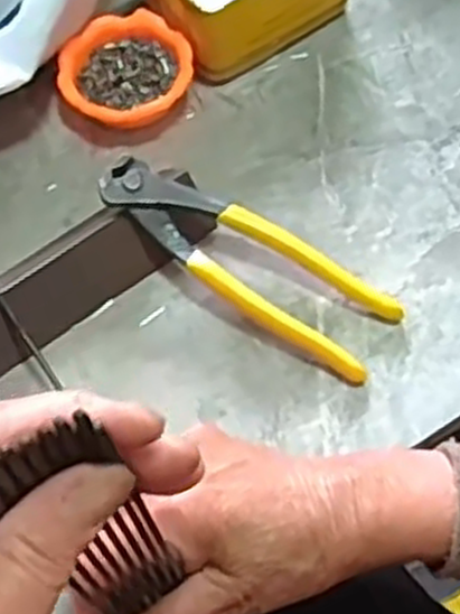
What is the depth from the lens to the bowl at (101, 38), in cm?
52.8
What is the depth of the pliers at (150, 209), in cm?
45.5
